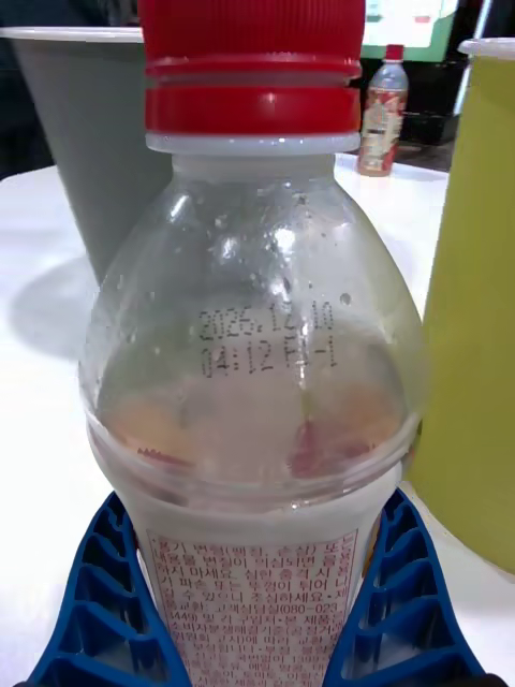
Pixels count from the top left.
Q1. Who is nearer to the camera, the spot at x=465, y=199 or the spot at x=37, y=158?
A1. spot at x=465, y=199

Q2. Compute the depth of the spot at x=394, y=83 in camera coordinates. [cm] Leave out the unit.
A2. 71.2

Q3. Calculate the distance from the spot at x=394, y=83 to the spot at x=54, y=383. [cm] Leave out the unit.
A3. 73.0

Q4. Depth reading at the spot at x=470, y=510 (cm)? Leave out the unit.
A4. 22.5

Q5. Seen from the camera, which is farther off, the spot at x=54, y=383 or the spot at x=411, y=229?
A5. spot at x=411, y=229

